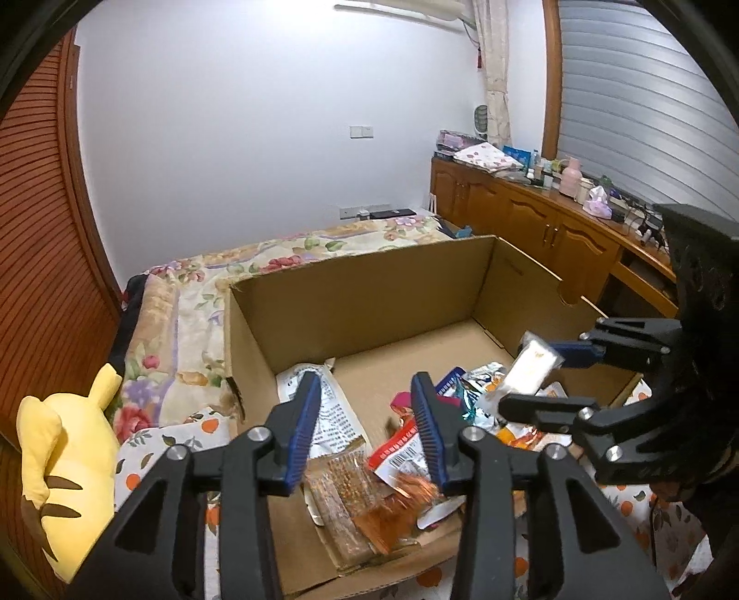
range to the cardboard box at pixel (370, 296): 0.291 meters
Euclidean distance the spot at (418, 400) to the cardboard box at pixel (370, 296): 0.196 meters
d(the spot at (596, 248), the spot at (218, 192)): 2.156 meters
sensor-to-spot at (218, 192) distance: 1.549 meters
